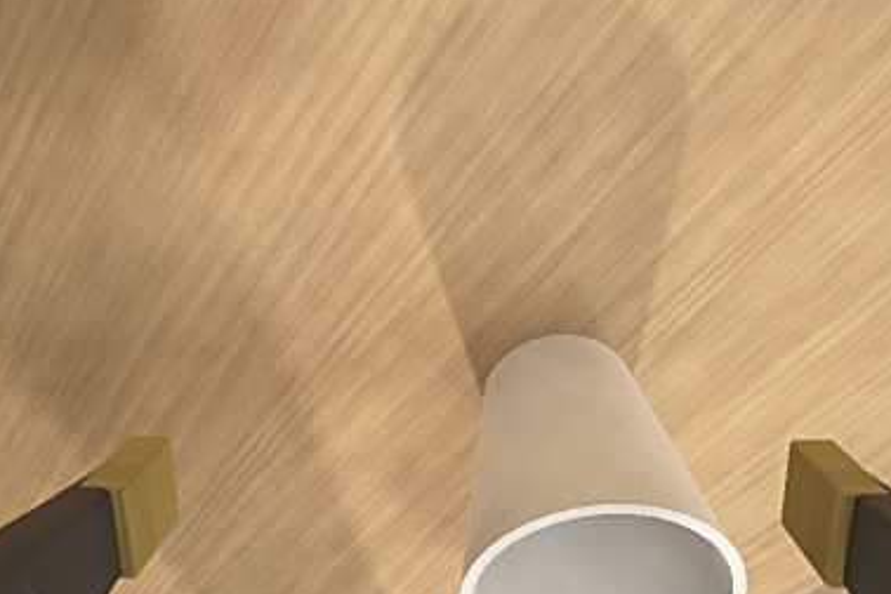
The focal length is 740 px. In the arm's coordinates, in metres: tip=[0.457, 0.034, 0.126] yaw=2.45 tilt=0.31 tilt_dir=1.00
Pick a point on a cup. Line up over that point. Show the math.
Cup: pixel (588, 569)
Spot straight below the gripper: (460, 227)
Error right in the image ≈ 0.035 m
Error up in the image ≈ -0.091 m
Image right, in the arm's axes = (cos(yaw), sin(yaw)) = (cos(2.45), sin(2.45)) = (-0.770, 0.638)
Image up, in the arm's axes = (-sin(yaw), cos(yaw)) = (-0.638, -0.770)
Move = error right × image right + error up × image up = 0.035 × (-0.770, 0.638) + (-0.091) × (-0.638, -0.770) = (0.031, 0.092) m
Goal = tip + move = (0.457, 0.034) + (0.031, 0.092) = (0.488, 0.126) m
Distance to move = √(0.031² + 0.092²) = 0.097 m
Lined up to begin with (within 0.02 m)? 0.097 ≥ 0.02, so no
